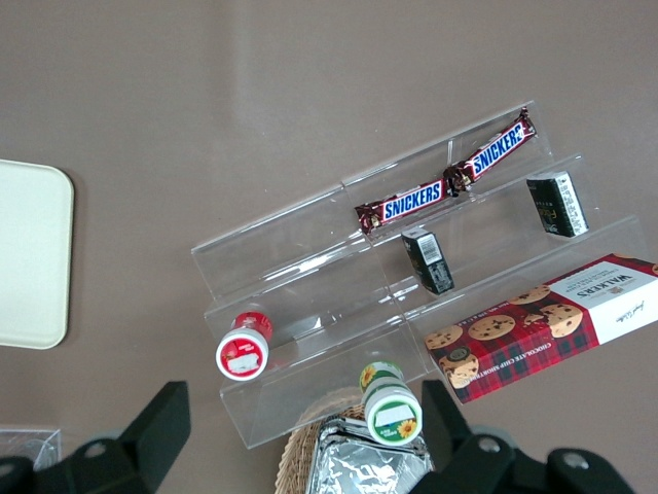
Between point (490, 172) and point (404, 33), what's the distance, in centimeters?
22.0 centimeters
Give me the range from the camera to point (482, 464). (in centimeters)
9.3 centimeters
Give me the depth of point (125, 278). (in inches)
22.3 inches
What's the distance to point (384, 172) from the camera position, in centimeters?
56.7 centimeters
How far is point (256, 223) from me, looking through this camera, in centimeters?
56.3 centimeters
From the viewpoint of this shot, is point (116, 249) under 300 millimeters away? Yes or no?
No
